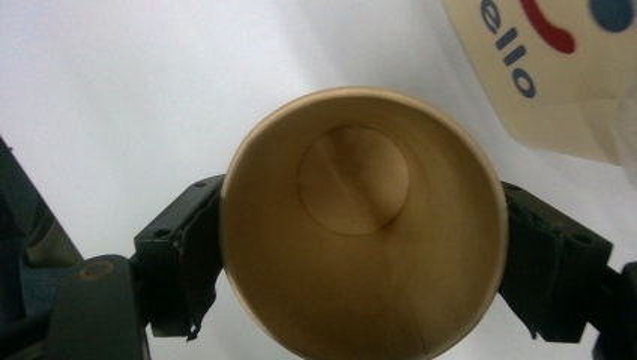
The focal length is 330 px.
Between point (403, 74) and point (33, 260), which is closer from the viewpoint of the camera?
point (403, 74)

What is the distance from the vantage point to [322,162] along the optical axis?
164 mm

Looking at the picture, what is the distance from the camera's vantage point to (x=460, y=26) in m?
0.175

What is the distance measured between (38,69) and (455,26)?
263mm

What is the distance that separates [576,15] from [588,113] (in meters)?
0.035

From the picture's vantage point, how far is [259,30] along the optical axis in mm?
197

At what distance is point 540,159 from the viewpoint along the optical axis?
193mm

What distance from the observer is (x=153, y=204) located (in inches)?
8.70

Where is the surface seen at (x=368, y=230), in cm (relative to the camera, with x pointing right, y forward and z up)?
(2.6, 16.8, -2.6)

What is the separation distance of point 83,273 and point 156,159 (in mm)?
167

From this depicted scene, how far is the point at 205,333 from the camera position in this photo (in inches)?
9.19

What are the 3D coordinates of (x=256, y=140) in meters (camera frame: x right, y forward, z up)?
(-0.014, 0.075, 0.009)

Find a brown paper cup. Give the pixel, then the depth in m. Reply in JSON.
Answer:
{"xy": [364, 225], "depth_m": 0.168}

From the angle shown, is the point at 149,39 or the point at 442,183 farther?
the point at 149,39

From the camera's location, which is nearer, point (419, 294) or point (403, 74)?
point (419, 294)

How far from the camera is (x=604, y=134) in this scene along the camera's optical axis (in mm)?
111

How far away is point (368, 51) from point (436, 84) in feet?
0.146

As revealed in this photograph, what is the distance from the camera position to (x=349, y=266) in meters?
0.137
